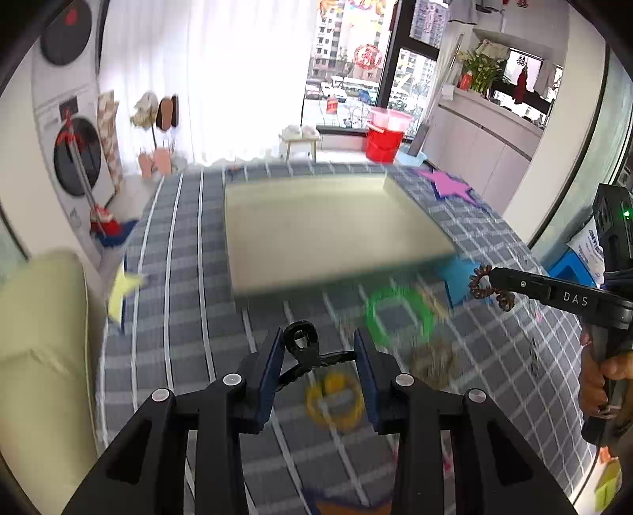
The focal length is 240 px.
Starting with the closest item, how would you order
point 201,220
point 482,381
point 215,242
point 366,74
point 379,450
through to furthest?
point 379,450, point 482,381, point 215,242, point 201,220, point 366,74

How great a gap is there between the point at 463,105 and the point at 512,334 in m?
2.01

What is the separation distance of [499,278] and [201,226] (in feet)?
1.18

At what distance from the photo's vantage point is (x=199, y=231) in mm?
305

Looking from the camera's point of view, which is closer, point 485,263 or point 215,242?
point 215,242

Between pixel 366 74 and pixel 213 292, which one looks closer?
pixel 213 292

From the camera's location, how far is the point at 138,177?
1417 mm

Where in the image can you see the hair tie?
(484, 285)

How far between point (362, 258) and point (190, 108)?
69.70 inches

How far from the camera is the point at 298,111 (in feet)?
5.10

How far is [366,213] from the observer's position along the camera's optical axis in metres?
0.37

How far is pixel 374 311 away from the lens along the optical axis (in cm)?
25.4

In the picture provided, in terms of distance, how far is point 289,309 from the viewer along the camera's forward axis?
0.24 meters

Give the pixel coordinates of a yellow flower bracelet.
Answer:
(336, 384)

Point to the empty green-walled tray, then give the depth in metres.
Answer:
(336,222), 0.343 metres

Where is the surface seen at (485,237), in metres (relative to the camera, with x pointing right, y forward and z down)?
(0.319, 0.387, -0.064)

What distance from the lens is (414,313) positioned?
0.842ft

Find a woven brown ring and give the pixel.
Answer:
[433, 362]

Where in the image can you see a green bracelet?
(372, 313)

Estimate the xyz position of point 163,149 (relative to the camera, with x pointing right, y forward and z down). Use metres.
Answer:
(-1.057, 1.258, -0.824)

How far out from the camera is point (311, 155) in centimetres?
176.7

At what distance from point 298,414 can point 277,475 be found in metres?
0.06
